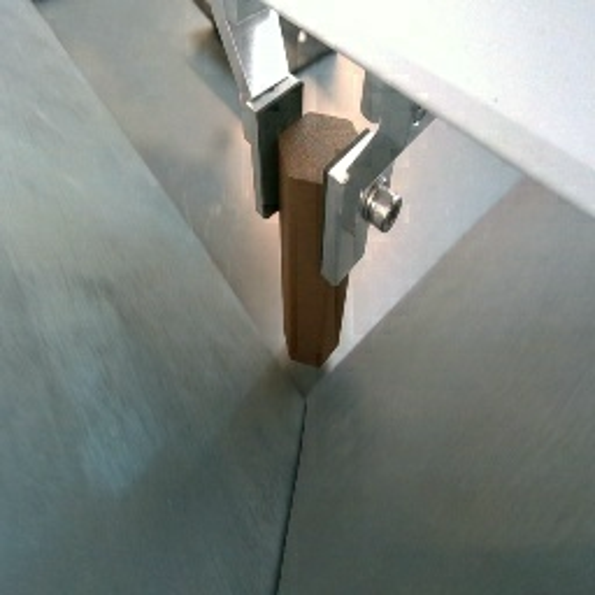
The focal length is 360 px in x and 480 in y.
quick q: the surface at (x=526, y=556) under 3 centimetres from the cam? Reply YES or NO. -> NO
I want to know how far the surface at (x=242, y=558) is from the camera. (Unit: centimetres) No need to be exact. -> Approximately 12 centimetres
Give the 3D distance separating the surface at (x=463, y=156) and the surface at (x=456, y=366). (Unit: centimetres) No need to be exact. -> Approximately 21 centimetres
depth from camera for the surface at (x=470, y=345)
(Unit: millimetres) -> Approximately 154 millimetres
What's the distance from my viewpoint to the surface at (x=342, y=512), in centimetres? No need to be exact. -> Approximately 12 centimetres
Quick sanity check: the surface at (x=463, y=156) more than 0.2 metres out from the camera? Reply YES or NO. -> YES
